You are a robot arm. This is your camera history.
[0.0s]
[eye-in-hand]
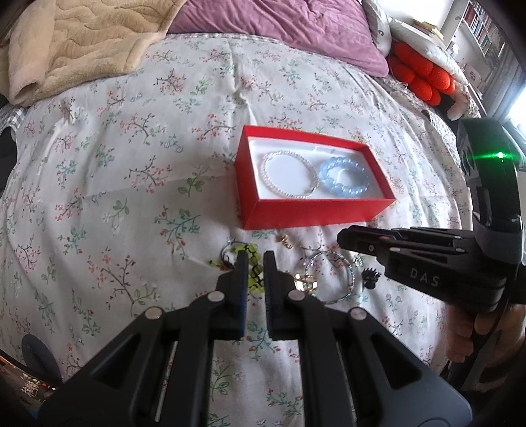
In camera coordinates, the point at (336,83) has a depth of 14.8 in.
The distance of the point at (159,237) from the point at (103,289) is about 3.2 in.
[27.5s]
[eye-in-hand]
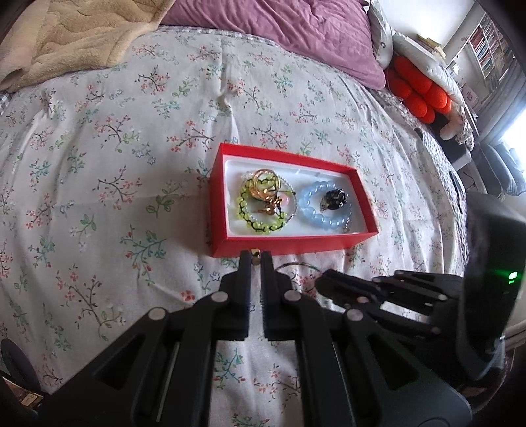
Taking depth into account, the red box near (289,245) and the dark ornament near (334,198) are 3.3 in apart.
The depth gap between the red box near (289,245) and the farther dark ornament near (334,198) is 1.6 in.
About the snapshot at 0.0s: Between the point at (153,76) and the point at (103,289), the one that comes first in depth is the point at (103,289).
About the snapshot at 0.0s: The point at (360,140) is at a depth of 12.7 in.
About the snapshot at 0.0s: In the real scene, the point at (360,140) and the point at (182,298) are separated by 14.5 in, point to point.
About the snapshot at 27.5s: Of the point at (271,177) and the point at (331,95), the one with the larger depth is the point at (331,95).
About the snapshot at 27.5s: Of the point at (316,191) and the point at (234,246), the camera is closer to the point at (234,246).
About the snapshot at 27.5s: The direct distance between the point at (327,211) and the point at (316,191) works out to 1.0 in.
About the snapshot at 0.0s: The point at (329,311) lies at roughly 2.8 in from the camera.
